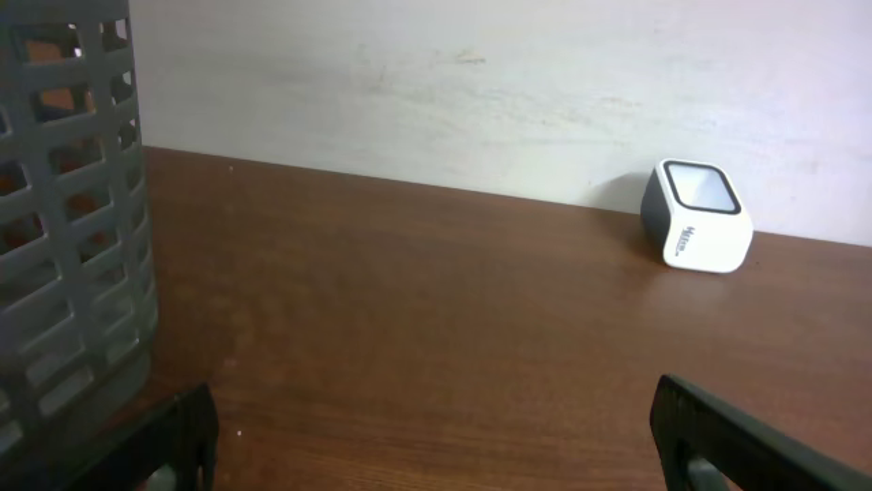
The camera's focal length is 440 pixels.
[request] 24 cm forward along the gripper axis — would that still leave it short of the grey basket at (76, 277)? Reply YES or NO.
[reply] NO
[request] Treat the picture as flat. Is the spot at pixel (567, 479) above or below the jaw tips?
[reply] Below
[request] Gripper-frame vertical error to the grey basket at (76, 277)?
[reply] Down 3.3 cm
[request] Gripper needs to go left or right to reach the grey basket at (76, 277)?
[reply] Left
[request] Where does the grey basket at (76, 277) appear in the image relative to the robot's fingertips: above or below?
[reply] Above
